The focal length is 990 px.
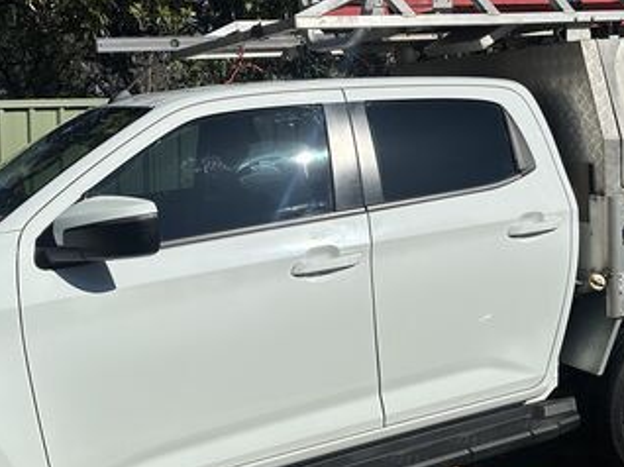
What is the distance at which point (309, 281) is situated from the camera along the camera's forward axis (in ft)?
12.2

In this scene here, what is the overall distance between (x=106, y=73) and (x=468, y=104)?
29.5ft

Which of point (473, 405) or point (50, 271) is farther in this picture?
point (473, 405)

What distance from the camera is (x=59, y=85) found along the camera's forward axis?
14.3 m

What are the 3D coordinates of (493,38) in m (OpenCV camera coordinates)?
(0.93, -1.00, 4.99)

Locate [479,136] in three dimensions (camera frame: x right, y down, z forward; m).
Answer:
(0.75, -0.43, 4.33)

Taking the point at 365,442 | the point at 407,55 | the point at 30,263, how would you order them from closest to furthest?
the point at 30,263, the point at 365,442, the point at 407,55

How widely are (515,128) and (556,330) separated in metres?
0.94

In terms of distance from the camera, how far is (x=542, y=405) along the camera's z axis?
4429 millimetres

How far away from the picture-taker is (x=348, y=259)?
12.4 ft

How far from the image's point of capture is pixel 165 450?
11.5ft

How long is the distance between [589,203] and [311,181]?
140 centimetres

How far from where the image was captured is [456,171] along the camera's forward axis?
4208 millimetres

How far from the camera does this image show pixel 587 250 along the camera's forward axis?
4473 mm

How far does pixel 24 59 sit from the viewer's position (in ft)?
46.9

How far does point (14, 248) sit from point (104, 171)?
0.42 metres

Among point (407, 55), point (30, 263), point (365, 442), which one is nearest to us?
point (30, 263)

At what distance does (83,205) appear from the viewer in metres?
3.35

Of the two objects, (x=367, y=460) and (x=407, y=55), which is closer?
(x=367, y=460)

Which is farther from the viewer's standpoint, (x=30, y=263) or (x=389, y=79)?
(x=389, y=79)

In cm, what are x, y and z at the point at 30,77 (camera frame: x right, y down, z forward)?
(-393, -219, 1424)

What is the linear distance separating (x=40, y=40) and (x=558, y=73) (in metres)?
9.59

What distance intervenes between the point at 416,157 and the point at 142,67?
24.1 feet
